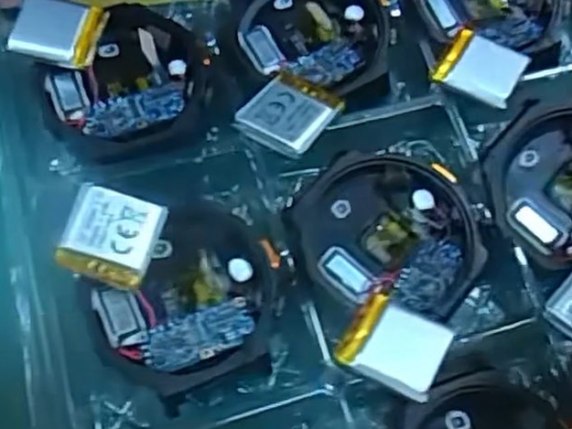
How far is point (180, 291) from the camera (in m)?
0.168
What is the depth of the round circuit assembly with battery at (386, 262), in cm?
17.9
